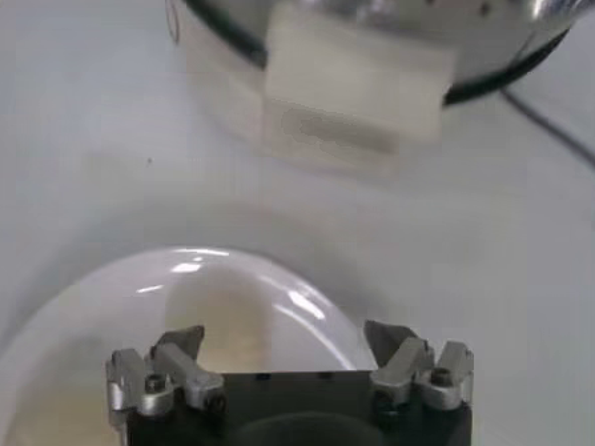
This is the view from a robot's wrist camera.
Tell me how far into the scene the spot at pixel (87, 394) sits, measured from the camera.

about 313 mm

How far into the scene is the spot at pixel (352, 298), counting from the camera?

about 372 mm

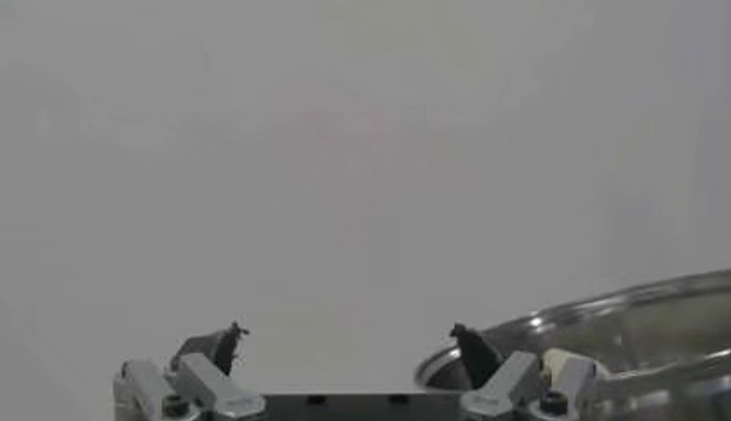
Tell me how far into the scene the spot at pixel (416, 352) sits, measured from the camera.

about 696 mm

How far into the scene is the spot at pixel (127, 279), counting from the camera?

about 635 mm

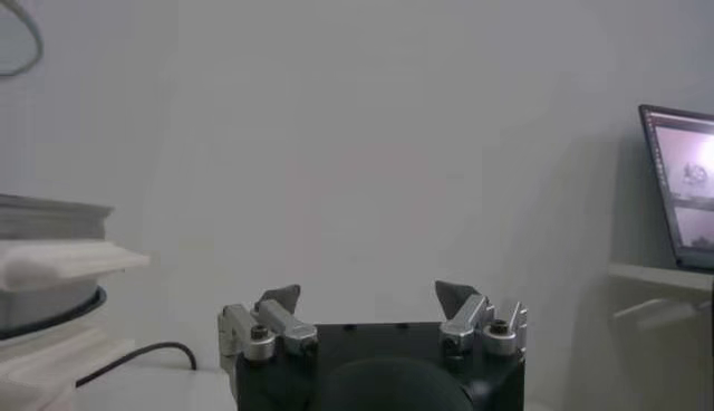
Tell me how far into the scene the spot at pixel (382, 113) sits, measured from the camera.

about 556 mm

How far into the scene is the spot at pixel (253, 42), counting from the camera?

about 546 mm

